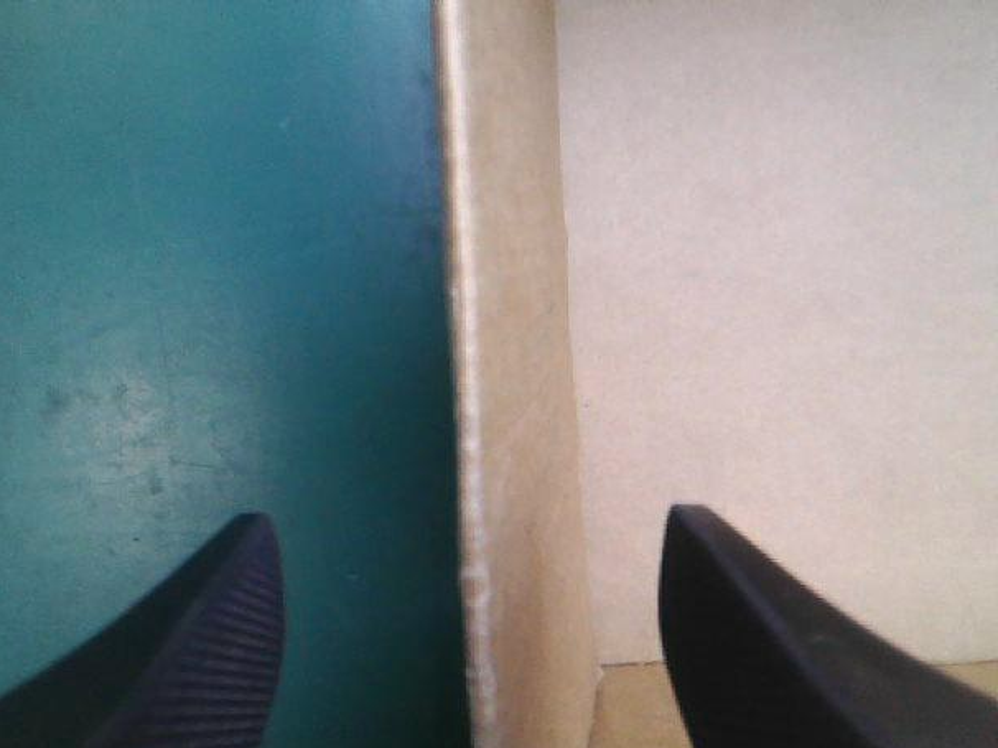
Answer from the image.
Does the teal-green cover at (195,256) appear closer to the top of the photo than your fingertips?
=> Yes.
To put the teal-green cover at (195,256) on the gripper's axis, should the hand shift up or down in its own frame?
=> The gripper should go up.
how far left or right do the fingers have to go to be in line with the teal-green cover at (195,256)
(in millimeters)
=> Approximately 69mm left.
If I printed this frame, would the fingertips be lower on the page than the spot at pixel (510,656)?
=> No.
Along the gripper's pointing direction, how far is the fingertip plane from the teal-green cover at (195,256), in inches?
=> I'd say 4.1in.
